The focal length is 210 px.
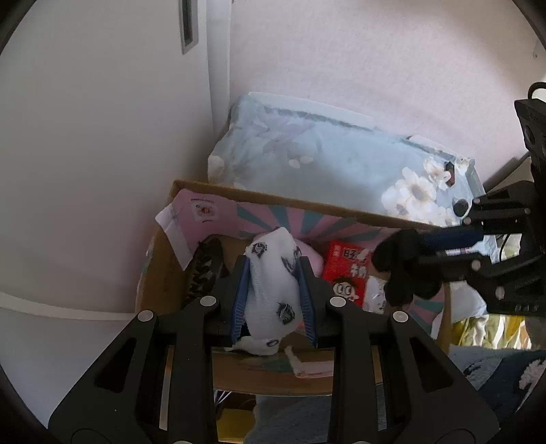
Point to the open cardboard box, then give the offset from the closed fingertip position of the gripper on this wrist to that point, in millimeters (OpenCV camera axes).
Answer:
(343, 212), offset (71, -40, 67)

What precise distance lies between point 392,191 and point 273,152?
19.1 cm

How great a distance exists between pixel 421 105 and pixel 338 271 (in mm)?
412

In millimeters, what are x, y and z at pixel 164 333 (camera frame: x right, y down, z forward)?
(-40, 43, 62)

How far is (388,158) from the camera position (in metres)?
0.317

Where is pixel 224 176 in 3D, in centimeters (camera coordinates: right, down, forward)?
(-5.9, -5.2, 25.2)

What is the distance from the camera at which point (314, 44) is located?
0.257 m

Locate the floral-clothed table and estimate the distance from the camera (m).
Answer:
[341, 160], 0.296 m

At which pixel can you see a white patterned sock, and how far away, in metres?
(273, 290), 0.103 metres

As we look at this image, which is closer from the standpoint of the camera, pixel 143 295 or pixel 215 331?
pixel 215 331

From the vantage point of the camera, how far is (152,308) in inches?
6.14

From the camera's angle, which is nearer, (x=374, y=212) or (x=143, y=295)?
(x=143, y=295)

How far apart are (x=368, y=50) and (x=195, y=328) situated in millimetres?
427

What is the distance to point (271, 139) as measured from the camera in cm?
29.5

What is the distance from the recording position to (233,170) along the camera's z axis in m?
0.259

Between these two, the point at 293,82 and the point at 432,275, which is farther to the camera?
the point at 293,82

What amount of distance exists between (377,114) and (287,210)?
34.5 cm

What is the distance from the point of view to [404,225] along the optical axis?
0.201 metres

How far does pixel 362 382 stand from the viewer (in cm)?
4.0

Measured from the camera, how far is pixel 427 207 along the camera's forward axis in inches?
11.11
